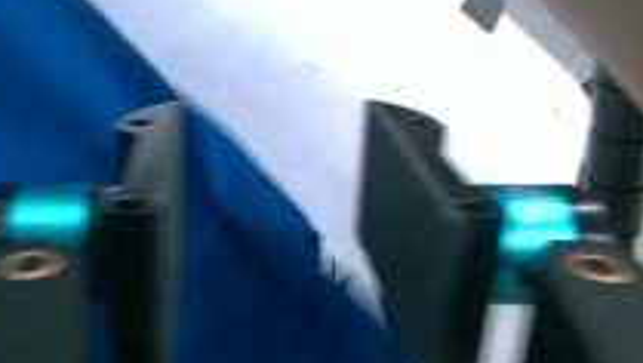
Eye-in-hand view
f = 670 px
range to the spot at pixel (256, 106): 20cm
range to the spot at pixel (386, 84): 24cm
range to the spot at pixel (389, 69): 25cm
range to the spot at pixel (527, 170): 26cm
